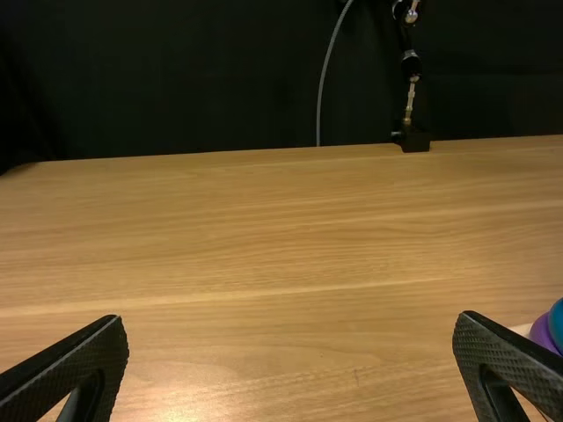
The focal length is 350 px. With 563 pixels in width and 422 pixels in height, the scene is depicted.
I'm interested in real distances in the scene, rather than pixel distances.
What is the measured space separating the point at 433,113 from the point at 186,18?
19.97 inches

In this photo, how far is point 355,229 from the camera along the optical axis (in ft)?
1.283

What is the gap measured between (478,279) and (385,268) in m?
0.084

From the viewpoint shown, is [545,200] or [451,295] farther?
[545,200]

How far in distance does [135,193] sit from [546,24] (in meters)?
0.780

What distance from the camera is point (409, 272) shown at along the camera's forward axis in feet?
1.080

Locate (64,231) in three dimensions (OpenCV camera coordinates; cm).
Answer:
(-25.8, 2.6, 40.1)

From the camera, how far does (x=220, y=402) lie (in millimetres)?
225

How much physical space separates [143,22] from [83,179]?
28.4 centimetres

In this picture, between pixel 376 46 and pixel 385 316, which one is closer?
pixel 385 316

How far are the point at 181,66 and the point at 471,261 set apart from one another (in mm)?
554

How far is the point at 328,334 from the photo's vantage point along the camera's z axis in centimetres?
27.0

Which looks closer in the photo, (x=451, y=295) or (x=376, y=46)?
(x=451, y=295)

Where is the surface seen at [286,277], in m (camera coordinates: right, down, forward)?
(0.002, 0.065, 0.327)

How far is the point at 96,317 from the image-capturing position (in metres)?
0.290

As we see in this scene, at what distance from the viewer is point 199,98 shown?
64.5cm

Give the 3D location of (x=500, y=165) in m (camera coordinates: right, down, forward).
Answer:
(0.336, -0.068, 0.529)

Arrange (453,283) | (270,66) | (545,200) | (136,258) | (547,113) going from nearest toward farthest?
(453,283) → (136,258) → (545,200) → (270,66) → (547,113)

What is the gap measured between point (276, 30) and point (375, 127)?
265 mm

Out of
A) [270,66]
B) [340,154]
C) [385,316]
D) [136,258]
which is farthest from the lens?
[270,66]

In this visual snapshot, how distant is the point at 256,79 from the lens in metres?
0.636

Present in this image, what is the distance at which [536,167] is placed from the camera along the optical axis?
52.3 centimetres

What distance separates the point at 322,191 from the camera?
472 mm
